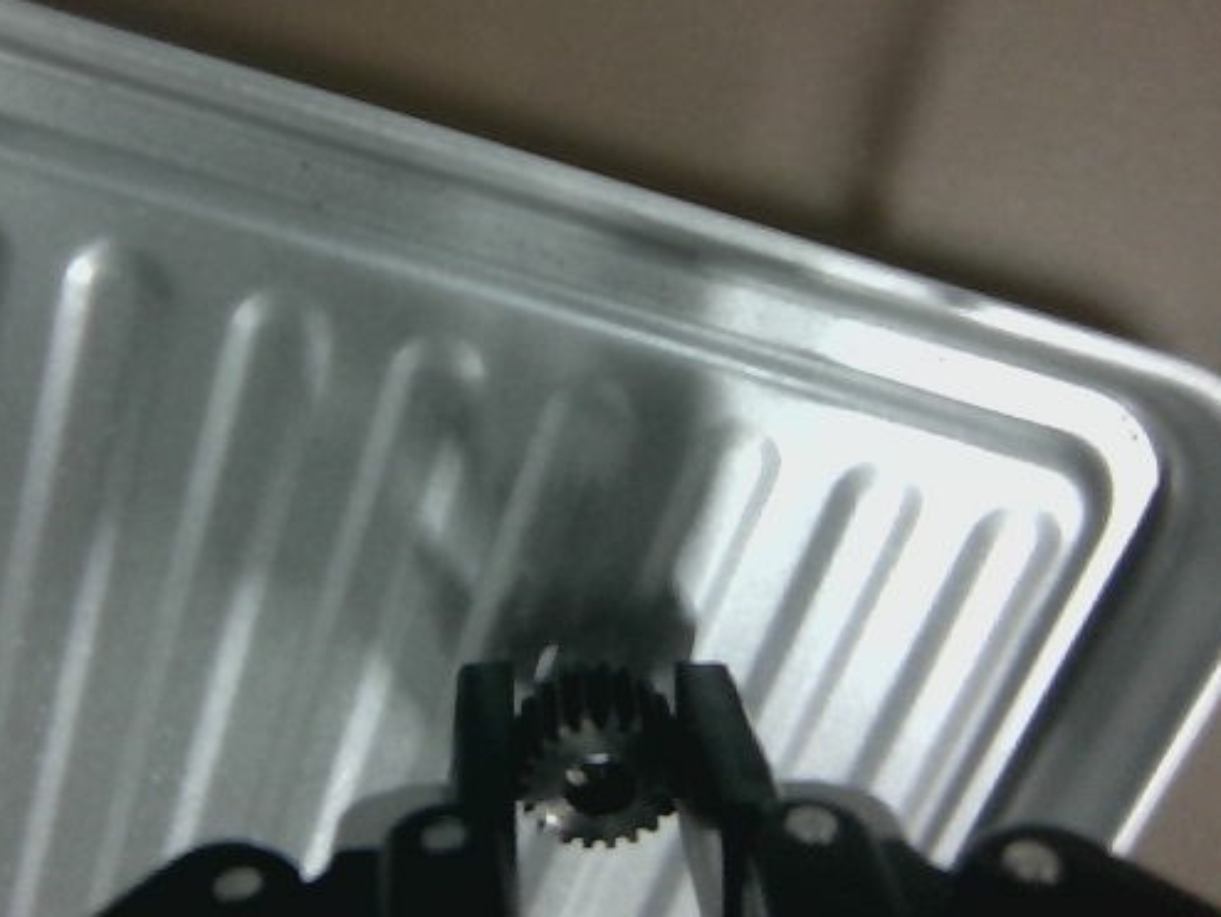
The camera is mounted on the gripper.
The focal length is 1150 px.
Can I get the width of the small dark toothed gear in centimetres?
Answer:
About 1.7 cm
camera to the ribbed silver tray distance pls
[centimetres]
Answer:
About 14.2 cm
